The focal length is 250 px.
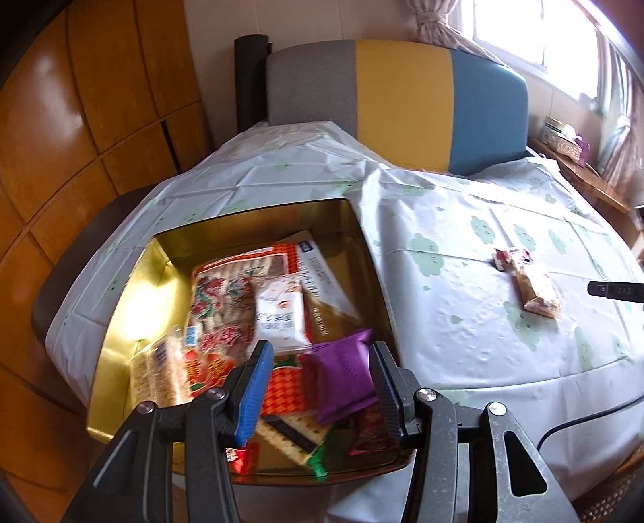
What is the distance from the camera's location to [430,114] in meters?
0.704

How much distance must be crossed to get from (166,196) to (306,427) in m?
0.571

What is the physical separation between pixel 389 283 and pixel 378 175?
235 mm

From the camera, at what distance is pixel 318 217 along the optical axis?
0.975 ft

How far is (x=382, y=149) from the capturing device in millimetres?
845

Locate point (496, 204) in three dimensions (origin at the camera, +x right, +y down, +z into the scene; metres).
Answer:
(0.326, -0.140, 0.355)

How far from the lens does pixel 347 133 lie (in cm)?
79.3

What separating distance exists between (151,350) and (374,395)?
0.649 ft

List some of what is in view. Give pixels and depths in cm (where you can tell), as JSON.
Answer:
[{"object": "black cable", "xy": [584, 419]}, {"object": "purple packet", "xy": [342, 374], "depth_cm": 15.1}, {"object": "gold tin", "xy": [121, 322], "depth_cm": 20.8}, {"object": "small white packet", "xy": [280, 318], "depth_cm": 19.8}, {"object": "big red packet", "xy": [226, 306], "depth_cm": 23.5}]

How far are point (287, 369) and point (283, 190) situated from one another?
32.1 centimetres

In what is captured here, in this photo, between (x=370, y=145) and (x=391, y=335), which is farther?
(x=370, y=145)

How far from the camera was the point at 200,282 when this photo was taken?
0.256 m

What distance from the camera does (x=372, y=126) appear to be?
797mm

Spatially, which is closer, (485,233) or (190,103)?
(485,233)

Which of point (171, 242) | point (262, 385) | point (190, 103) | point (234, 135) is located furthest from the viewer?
point (234, 135)

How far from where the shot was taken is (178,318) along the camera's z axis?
25.0 centimetres

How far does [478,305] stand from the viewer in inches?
8.95

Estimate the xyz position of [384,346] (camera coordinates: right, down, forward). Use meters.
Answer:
(0.029, 0.030, 0.106)
